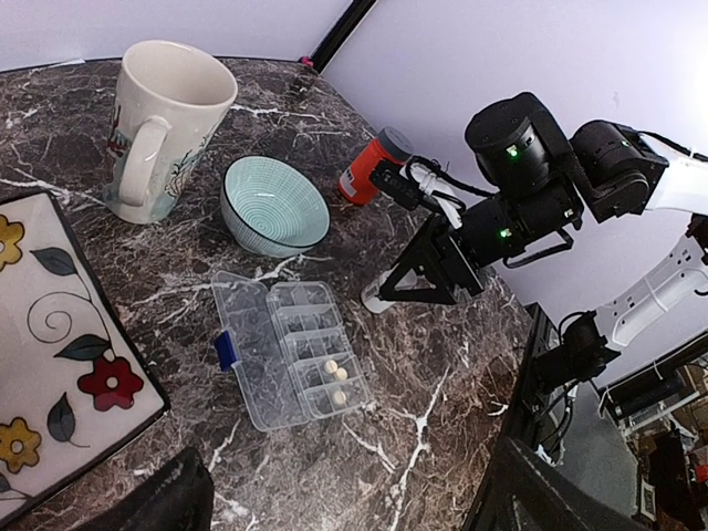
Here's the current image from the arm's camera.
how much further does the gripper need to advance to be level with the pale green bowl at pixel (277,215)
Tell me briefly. Something like 31.2 centimetres.
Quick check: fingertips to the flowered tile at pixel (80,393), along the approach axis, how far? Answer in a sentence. The flowered tile is 8.3 centimetres ahead.
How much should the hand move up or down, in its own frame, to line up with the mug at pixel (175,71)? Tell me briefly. 12.8 centimetres up in the wrist view.
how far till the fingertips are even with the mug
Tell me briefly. About 24.2 centimetres.
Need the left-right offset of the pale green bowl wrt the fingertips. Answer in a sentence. My estimate is 7.4 centimetres to the left.
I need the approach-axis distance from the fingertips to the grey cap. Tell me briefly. Something like 41.8 centimetres.
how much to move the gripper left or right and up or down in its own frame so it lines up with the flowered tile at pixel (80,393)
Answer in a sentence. Go 17.5 centimetres to the left and 6.8 centimetres down.
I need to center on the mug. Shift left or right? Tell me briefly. Left, judging by the image.
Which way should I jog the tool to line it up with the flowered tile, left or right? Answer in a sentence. For the flowered tile, it's left.
